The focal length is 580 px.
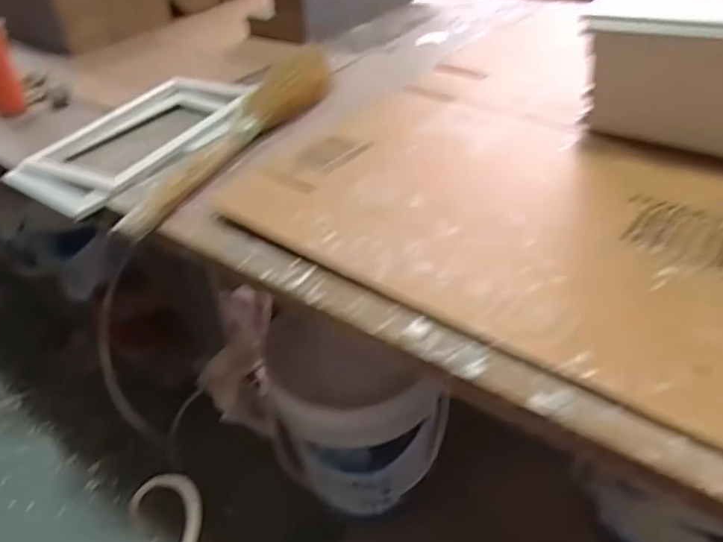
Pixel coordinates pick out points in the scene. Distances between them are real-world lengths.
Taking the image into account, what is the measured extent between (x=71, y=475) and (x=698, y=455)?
1.401 metres

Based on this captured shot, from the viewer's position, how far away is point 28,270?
172.1cm

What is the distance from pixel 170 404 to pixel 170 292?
12.50 inches

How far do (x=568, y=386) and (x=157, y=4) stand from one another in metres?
1.633

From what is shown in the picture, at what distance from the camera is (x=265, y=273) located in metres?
0.743

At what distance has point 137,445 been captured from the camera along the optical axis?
57.06 inches

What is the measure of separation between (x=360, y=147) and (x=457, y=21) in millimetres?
665

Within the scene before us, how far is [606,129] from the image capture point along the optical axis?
927 mm

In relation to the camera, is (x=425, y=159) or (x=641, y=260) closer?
(x=641, y=260)

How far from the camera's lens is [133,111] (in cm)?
116.1

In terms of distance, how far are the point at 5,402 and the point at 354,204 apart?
1295 millimetres

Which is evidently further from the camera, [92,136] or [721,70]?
[92,136]

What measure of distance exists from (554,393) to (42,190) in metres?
0.851

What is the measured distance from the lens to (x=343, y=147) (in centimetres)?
95.7

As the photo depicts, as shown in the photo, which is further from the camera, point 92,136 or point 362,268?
point 92,136

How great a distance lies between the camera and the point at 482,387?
1.937 feet

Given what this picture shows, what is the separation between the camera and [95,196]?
914 mm

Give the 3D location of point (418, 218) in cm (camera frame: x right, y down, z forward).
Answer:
(7.5, -6.9, 78.1)

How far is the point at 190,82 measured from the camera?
1272 mm

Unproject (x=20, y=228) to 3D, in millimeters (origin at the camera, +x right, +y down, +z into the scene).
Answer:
(-983, -123, 1622)

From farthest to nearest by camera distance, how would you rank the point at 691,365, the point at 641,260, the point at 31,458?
1. the point at 31,458
2. the point at 641,260
3. the point at 691,365

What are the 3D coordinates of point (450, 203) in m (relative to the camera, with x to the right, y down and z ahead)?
(0.120, -0.093, 0.808)

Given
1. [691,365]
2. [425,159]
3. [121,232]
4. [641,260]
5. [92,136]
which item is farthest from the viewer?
[92,136]
